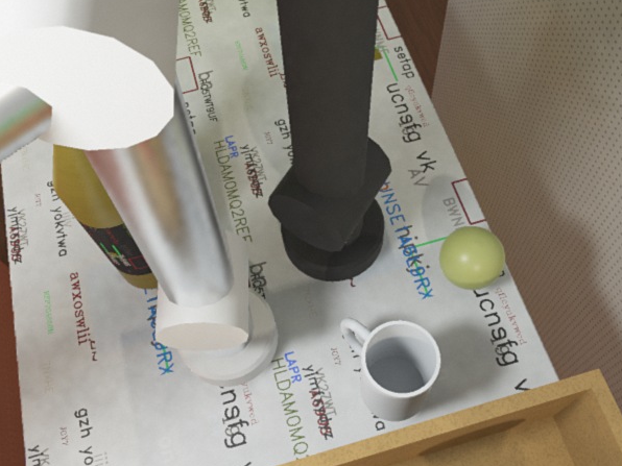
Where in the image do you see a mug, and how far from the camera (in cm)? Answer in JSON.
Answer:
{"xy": [393, 366], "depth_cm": 67.3}

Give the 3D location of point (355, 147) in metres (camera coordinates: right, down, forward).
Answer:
(0.036, -0.069, 0.538)

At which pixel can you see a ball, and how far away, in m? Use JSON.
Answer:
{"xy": [472, 258], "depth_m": 0.657}

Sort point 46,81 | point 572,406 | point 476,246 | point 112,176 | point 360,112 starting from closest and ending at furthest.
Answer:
1. point 46,81
2. point 112,176
3. point 360,112
4. point 572,406
5. point 476,246

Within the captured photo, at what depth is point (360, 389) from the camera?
0.658 metres

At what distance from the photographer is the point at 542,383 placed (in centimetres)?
66.1

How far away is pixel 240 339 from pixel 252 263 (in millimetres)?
183

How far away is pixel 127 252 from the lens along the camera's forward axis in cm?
64.4

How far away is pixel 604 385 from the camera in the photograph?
54.0 cm

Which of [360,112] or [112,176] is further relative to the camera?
[360,112]

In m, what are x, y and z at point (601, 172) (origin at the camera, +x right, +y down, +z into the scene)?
(0.364, -0.076, 0.833)

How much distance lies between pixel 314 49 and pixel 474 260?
317 mm

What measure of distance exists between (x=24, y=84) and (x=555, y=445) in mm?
571

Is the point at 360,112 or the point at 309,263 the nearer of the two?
the point at 360,112

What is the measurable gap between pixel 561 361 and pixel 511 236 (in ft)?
0.758

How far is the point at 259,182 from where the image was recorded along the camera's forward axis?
0.783 metres

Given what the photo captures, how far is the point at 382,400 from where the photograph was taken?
58.6cm

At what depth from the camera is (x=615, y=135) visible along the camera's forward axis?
78.1cm

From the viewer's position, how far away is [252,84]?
849 millimetres
